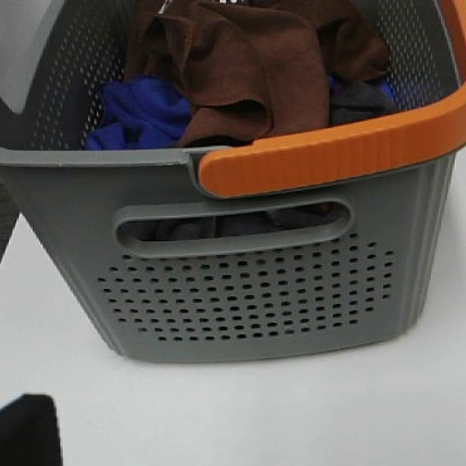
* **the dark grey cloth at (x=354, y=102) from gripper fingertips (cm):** 41.4
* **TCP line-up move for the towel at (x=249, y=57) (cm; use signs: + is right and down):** (-1.9, -5.9)
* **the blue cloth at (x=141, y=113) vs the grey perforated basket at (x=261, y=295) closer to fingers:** grey perforated basket
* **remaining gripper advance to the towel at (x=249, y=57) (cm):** 38.1
